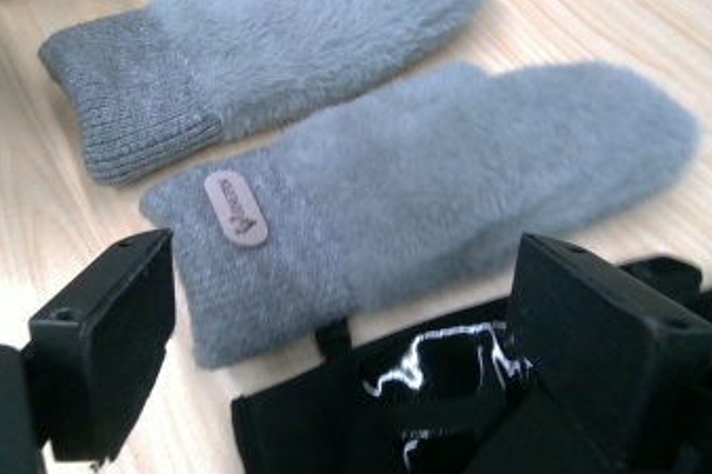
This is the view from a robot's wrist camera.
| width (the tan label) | 0.016 m. |
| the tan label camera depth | 0.169 m. |
